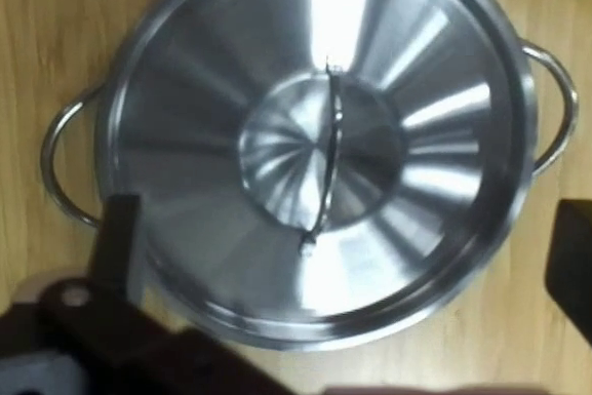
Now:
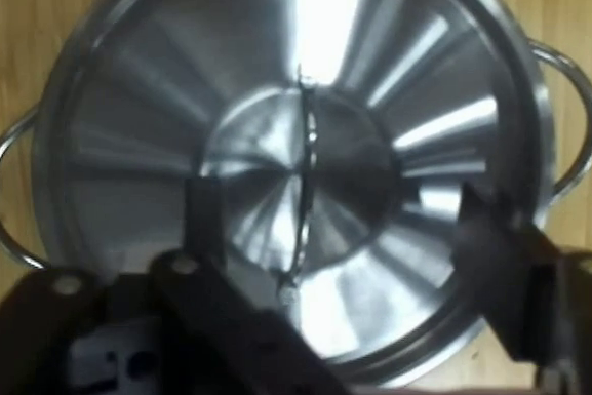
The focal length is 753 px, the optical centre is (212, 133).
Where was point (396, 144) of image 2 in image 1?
[405, 124]
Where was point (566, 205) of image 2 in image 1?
[542, 181]
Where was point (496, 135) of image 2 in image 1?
[488, 120]
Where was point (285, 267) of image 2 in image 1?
[309, 227]
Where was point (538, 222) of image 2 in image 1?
[521, 193]
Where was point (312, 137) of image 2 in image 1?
[338, 117]
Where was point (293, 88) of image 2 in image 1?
[322, 74]
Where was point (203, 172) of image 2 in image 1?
[240, 144]
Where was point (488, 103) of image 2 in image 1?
[483, 91]
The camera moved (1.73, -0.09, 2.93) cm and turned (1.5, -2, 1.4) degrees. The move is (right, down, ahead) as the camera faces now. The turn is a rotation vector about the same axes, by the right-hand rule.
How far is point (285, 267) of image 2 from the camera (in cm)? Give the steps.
Same point in image 1: (309, 227)
Lens distortion: small
Corrected for the turn = (309, 227) rotated by (-1.5, 2, -1.4) degrees = (339, 245)
Shift in x = 339 - 285 = 54 px
Pixels from centre = 339 - 212 = 127 px
Depth = (focal length · move right - pixels from centre · move ahead) / shift = (753 · 1.73 - 127 · 2.93) / 54 = (1302.69 - 372.11) / 54 = 930.58 / 54 = 17.2 cm
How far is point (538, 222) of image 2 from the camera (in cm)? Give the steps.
Same point in image 1: (521, 193)
Lens distortion: small
Corrected for the turn = (521, 193) rotated by (-1.5, 2, -1.4) degrees = (555, 206)
Shift in x = 555 - 538 = 17 px
Pixels from centre = 555 - 212 = 343 px
Depth = (focal length · move right - pixels from centre · move ahead) / shift = (753 · 1.73 - 343 · 2.93) / 17 = (1302.69 - 1004.99) / 17 = 297.7 / 17 = 17.5 cm
